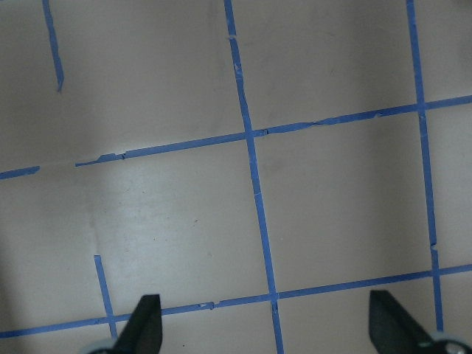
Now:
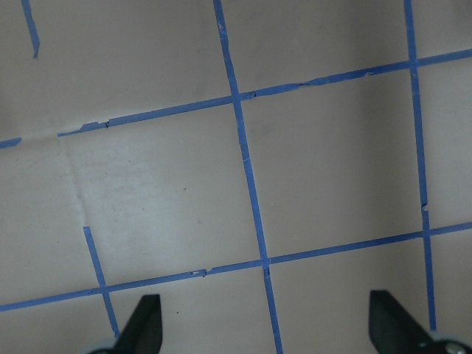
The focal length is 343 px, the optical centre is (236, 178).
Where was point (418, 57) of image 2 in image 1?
[426, 100]
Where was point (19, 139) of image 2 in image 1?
[37, 168]
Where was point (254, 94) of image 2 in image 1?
[267, 132]
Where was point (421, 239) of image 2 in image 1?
[430, 278]
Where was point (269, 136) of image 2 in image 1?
[280, 172]
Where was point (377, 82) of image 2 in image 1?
[386, 124]
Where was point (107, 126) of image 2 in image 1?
[123, 158]
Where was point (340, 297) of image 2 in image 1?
[348, 335]
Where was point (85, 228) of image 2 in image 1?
[96, 256]
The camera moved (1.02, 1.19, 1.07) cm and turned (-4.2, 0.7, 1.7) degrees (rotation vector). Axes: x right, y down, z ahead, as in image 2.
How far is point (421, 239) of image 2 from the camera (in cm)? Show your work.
In image 1: (430, 278)
Lens distortion: small
With the camera's turn undone = (430, 278) rotated by (4.2, -0.7, -1.7) degrees = (424, 245)
Disparity in y = 245 - 239 = 6 px, too small to triangulate
Depth by eye ≈ 50.7 cm
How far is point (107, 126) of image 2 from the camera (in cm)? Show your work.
In image 1: (123, 158)
Lens distortion: small
With the camera's turn undone = (123, 158) rotated by (4.2, -0.7, -1.7) degrees = (117, 136)
Disparity in x = 117 - 107 = 10 px
Pixels from centre = 117 - 236 = -119 px
Depth = (focal length · move right - pixels from centre · move ahead) / disparity = (343 · 1.02 - (-119) · 1.07) / 10 = (349.86 - (-127.33)) / 10 = 477.19 / 10 = 47.7 cm
